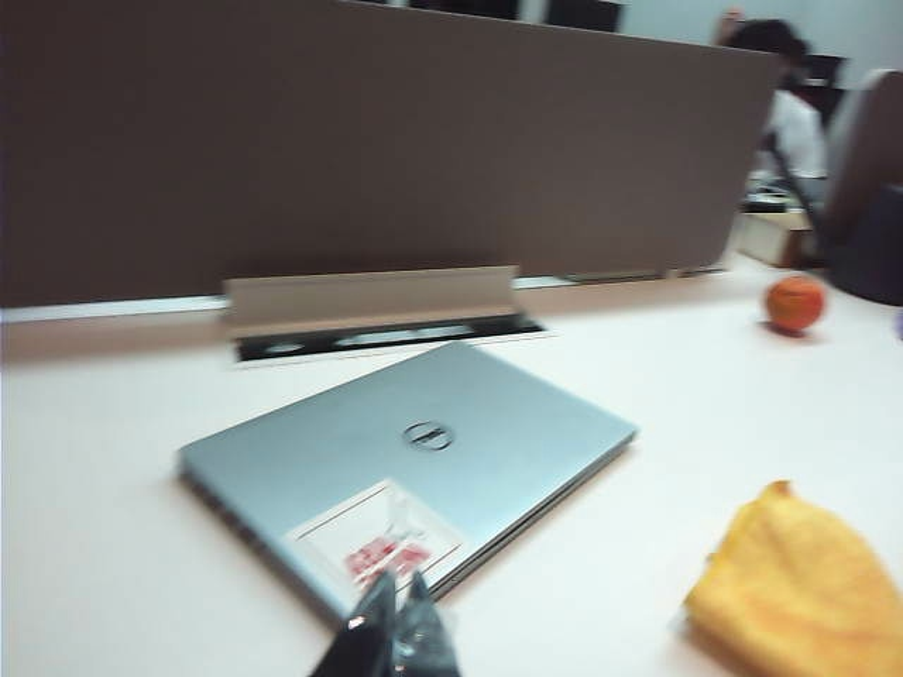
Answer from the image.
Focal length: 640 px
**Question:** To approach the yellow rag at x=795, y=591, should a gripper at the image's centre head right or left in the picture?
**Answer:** right

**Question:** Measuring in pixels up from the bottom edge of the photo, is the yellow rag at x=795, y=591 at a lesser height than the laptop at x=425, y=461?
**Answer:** yes

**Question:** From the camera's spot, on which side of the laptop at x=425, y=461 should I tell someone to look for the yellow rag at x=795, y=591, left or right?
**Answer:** right

